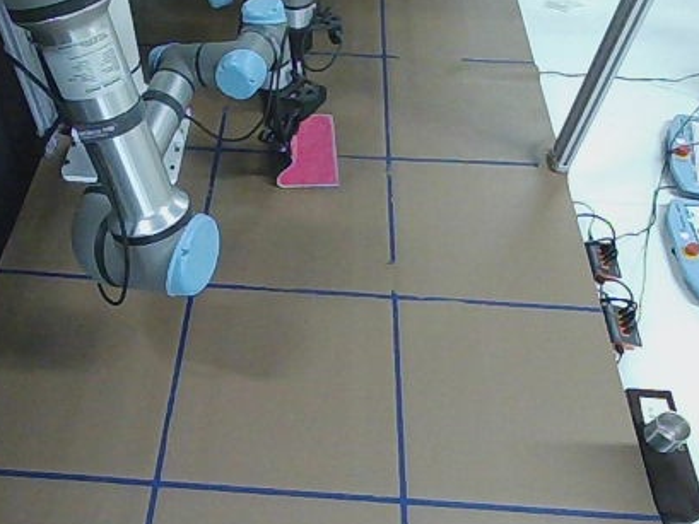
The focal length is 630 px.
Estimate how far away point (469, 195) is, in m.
1.40
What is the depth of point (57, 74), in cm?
69.5
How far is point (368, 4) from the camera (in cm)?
185.3
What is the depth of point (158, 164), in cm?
79.8
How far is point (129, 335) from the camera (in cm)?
118.3
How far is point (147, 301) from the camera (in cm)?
122.7
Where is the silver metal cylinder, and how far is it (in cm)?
(665, 432), 108.2 cm
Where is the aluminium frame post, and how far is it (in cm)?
(604, 79), 123.1 cm
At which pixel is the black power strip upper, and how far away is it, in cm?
(602, 253), 137.7 cm
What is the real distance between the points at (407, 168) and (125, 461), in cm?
89.2
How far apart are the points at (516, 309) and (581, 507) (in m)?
0.38
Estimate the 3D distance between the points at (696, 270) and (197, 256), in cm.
113.4
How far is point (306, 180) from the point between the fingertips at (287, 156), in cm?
8.7
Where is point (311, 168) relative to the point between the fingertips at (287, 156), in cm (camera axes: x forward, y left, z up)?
8.9, -5.6, -0.6
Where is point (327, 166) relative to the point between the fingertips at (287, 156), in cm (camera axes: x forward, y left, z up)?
9.5, -9.2, -0.1
